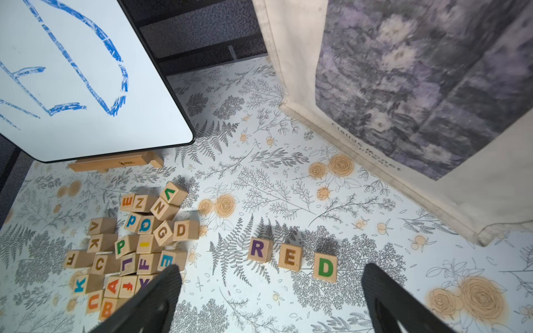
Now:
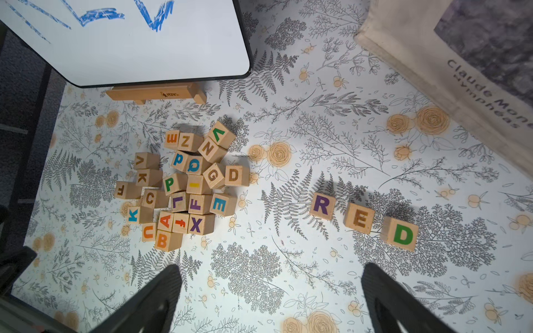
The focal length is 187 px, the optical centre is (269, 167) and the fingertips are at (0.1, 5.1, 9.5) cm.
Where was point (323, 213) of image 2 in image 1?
[259, 257]
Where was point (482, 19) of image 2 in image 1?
[332, 100]
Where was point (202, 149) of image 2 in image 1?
[154, 209]
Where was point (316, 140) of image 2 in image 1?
[256, 190]
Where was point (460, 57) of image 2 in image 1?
[335, 122]
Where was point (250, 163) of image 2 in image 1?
[200, 216]
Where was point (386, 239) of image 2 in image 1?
[314, 274]
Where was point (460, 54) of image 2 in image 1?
[333, 120]
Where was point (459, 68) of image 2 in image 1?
[339, 128]
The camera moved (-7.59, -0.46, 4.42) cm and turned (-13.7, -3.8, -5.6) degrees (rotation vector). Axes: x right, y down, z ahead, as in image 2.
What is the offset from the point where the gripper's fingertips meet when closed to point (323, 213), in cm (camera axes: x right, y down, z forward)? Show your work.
In image 1: (259, 257)
Lens distortion: small
With the camera's turn undone = (259, 257) rotated by (13.7, 3.8, 5.6) degrees = (266, 206)
Shift in x = 266 − 323 = -57 px
Pixels from centre = 266 − 269 = -3 px
Depth = (focal length × move right − pixels from centre × move ahead) ÷ shift = (187 × (-7.59) − (-3) × 4.42) ÷ (-57) = (-1419.33 − (-13.26)) ÷ (-57) = -1406.07 ÷ (-57) = 24.7 cm
Right of the camera ≈ 7.2 cm
Down from the camera ≈ 5.7 cm
Offset = (right, down, depth) − fingertips = (7.2, 5.7, 24.7) − (0.1, 5.1, 9.5) = (7.1, 0.6, 15.2) cm
Would closing now pinch that exact spot? no
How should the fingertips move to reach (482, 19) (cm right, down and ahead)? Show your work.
In image 1: (332, 100)
Lens distortion: small
With the camera's turn undone = (332, 100) rotated by (13.7, 3.8, 5.6) degrees = (365, 49)
Shift in x = 365 − 482 = -117 px
Pixels from centre = 365 − 269 = 96 px
Depth = (focal length × move right − pixels from centre × move ahead) ÷ shift = (187 × (-7.59) − 96 × 4.42) ÷ (-117) = (-1419.33 − 424.32) ÷ (-117) = -1843.65 ÷ (-117) = 15.8 cm
Right of the camera ≈ 18.1 cm
Down from the camera ≈ -11.8 cm
Offset = (right, down, depth) − fingertips = (18.1, -11.8, 15.8) − (0.1, 5.1, 9.5) = (18.0, -16.9, 6.3) cm
Would closing now pinch that exact spot? no
